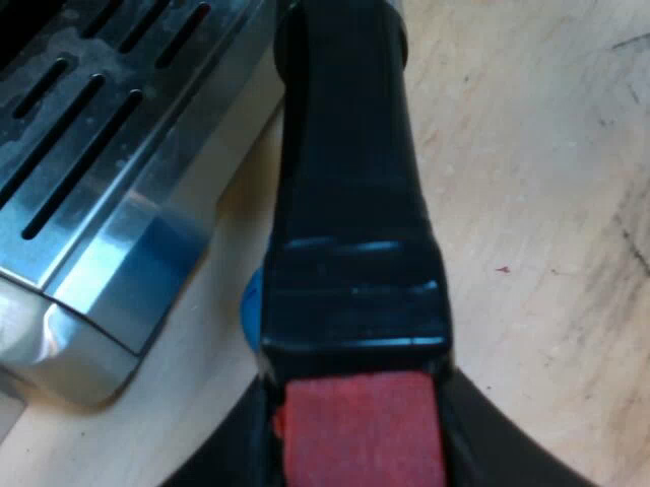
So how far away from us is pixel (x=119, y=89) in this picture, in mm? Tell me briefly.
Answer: The distance between the lens and pixel (x=119, y=89) is 225 mm.
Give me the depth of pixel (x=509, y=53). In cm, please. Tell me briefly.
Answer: Pixel (x=509, y=53) lies at roughly 31.9 cm from the camera.
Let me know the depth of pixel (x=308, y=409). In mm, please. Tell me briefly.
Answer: The camera sees pixel (x=308, y=409) at a depth of 79 mm.
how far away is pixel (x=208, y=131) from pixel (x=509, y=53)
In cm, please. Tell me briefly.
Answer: A straight line from pixel (x=509, y=53) to pixel (x=208, y=131) would be 17.4 cm long.
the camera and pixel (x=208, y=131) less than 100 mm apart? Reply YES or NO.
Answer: NO
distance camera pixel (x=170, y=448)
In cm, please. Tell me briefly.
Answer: The distance between the lens and pixel (x=170, y=448) is 22.7 cm.
